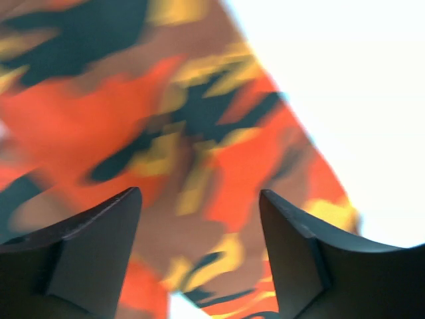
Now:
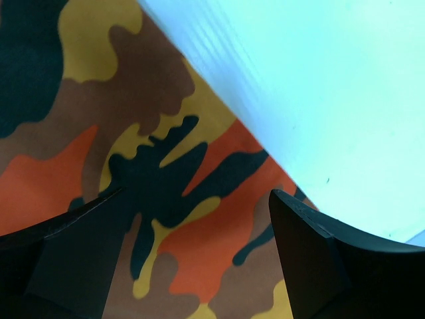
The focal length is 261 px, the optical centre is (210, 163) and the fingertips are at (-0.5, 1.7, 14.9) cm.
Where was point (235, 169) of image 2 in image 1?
[261, 106]
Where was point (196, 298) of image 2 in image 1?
[226, 226]
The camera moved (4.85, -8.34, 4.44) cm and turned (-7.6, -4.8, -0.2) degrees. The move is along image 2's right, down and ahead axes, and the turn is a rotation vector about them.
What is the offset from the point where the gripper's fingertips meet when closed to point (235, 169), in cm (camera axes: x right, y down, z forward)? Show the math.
Same point in image 1: (261, 106)
Lens distortion: small
With the camera's turn undone = (261, 106) rotated by (7.6, 4.8, 0.2) degrees = (287, 67)
Shift in y = 67 - 169 = -102 px
Pixels from centre = 67 - 163 = -96 px
Depth = (focal length * move down - pixels from centre * move ahead) / shift = (261 * (-8.34) - (-96) * 4.44) / (-102) = (-2176.74 - (-426.24)) / (-102) = -1750.5 / (-102) = 17.2 cm
Right of the camera = (x - centre x) * depth / focal length = (235 - 210) * 17.2 / 261 = 1.6 cm
Down from the camera = (y - centre y) * depth / focal length = (169 - 163) * 17.2 / 261 = 0.4 cm
From the fingertips = (right, down, depth) - fingertips = (1.6, 0.4, 17.2) - (-0.5, 1.7, 14.9) = (2.1, -1.3, 2.3) cm
If I closed now, would that point be between the fingertips? no
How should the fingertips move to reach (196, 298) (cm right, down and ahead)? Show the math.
Same point in image 1: (226, 226)
Lens distortion: small
With the camera's turn undone = (226, 226) rotated by (7.6, 4.8, 0.2) degrees = (247, 191)
Shift in y = 191 - 298 = -107 px
Pixels from centre = 191 - 163 = 28 px
Depth = (focal length * move down - pixels from centre * move ahead) / shift = (261 * (-8.34) - 28 * 4.44) / (-107) = (-2176.74 - 124.32) / (-107) = -2301.06 / (-107) = 21.5 cm
Right of the camera = (x - centre x) * depth / focal length = (196 - 210) * 21.5 / 261 = -1.2 cm
Down from the camera = (y - centre y) * depth / focal length = (298 - 163) * 21.5 / 261 = 11.1 cm
From the fingertips = (right, down, depth) - fingertips = (-1.2, 11.1, 21.5) - (-0.5, 1.7, 14.9) = (-0.7, 9.4, 6.6) cm
If I closed now, would that point be between the fingertips? no
